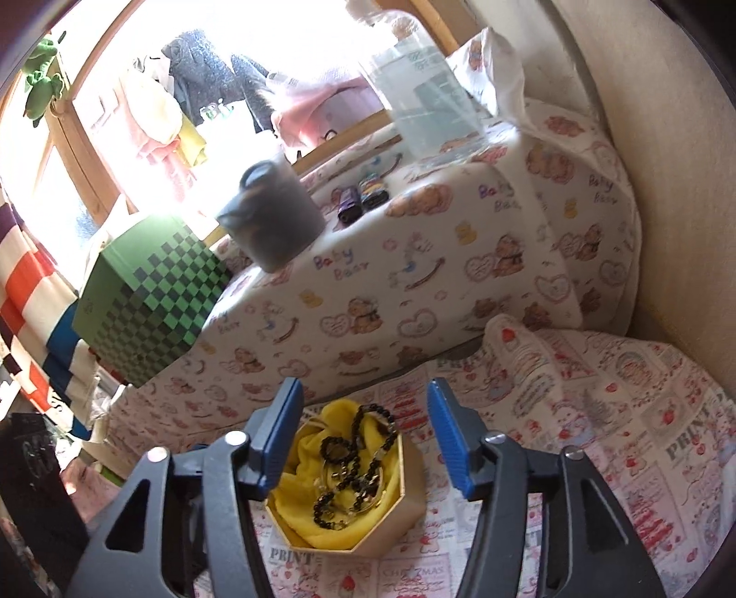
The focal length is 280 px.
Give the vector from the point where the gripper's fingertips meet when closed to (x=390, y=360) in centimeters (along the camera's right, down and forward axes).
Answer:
(2.3, 1.2, 14.2)

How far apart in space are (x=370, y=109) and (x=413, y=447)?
387mm

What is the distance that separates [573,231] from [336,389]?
11.13 inches

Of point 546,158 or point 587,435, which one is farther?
point 546,158

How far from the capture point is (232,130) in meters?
0.551

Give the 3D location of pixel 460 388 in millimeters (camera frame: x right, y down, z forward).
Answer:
(77, 63, 216)

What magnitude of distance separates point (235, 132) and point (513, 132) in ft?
2.222

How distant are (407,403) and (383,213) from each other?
156 millimetres

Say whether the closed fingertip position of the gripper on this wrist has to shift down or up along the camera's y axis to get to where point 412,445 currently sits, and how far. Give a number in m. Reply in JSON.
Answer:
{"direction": "down", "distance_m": 0.061}

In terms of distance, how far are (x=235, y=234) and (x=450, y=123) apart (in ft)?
0.666

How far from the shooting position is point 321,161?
289mm

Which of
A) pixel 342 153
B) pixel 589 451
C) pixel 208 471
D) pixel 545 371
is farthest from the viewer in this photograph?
pixel 342 153

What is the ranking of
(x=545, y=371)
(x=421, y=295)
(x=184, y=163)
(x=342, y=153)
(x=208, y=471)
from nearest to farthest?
(x=208, y=471) < (x=545, y=371) < (x=421, y=295) < (x=342, y=153) < (x=184, y=163)

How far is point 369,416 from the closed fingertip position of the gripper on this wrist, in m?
0.079

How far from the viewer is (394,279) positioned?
215 millimetres

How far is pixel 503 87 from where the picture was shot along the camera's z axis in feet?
0.454

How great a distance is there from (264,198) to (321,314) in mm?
107

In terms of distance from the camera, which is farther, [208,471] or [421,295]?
[421,295]

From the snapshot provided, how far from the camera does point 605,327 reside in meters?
0.231

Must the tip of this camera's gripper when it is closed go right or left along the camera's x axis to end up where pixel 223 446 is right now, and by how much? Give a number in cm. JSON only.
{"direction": "left", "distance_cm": 4.6}

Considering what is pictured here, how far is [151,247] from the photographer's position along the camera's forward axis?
0.714 feet

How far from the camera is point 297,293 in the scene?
223mm

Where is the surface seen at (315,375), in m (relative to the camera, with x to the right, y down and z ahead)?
(-0.052, 0.066, 0.282)

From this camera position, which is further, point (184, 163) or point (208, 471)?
point (184, 163)

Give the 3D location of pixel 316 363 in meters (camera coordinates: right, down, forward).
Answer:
(-0.048, 0.051, 0.269)

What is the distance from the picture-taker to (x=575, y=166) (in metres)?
0.151

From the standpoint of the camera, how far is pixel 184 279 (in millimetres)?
250
